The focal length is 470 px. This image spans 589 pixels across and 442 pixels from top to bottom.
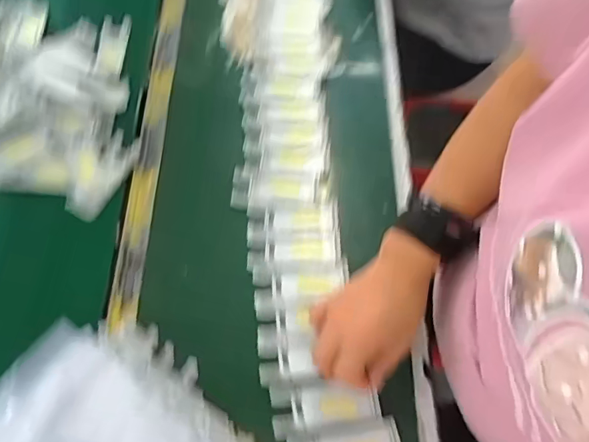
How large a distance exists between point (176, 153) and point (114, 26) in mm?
287

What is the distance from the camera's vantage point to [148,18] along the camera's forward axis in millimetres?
1102

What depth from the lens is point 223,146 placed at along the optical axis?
604 millimetres

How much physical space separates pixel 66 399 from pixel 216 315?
21.3 cm

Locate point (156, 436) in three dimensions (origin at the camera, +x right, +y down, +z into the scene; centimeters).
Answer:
(-11.9, 18.6, 40.3)

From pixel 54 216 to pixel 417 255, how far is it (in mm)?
449

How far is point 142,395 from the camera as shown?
1.377ft

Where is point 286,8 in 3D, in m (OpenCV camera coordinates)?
(-0.013, -0.331, 0.726)

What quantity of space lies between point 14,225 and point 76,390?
0.248 metres

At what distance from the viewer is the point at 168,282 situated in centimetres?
59.7

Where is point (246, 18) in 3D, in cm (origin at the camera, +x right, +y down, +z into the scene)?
(-7.1, -30.3, 69.8)

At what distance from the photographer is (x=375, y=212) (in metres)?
0.587

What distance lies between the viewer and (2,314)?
21.33 inches

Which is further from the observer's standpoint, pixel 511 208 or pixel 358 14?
pixel 358 14

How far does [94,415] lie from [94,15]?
0.964 metres

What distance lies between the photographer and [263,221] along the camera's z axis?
56.0 centimetres

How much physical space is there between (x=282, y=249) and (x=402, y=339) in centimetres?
18.2

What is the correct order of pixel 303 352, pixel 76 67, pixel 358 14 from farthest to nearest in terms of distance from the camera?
1. pixel 358 14
2. pixel 76 67
3. pixel 303 352

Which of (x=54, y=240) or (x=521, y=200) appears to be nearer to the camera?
(x=521, y=200)

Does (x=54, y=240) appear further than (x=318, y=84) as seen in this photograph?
No

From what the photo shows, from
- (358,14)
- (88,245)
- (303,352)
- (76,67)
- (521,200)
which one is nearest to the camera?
(521,200)

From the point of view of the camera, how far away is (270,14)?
28.32 inches

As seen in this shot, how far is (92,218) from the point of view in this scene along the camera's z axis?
1.947 feet
